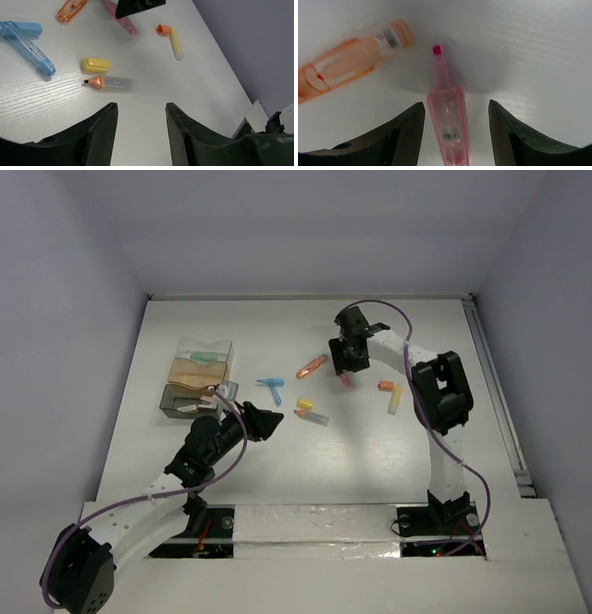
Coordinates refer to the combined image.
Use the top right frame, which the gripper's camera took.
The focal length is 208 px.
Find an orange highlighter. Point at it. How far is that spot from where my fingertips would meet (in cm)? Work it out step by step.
Where the fingertips would meet: at (456, 105), depth ~ 14.9 cm
Orange highlighter: at (347, 63), depth ~ 14.0 cm
Forward = object depth - fingertip depth = 14.0 - 14.9 = -0.9 cm
Right of the fingertips ~ -7.3 cm
Down from the fingertips ~ -2.9 cm
Total distance = sqrt(forward**2 + right**2 + down**2) = sqrt((-0.9)**2 + (-7.3)**2 + (-2.9)**2) = 7.9 cm
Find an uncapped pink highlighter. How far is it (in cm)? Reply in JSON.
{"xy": [449, 135], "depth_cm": 16.1}
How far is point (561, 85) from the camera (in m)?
0.156
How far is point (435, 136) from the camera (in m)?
0.179
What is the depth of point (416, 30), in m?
0.142
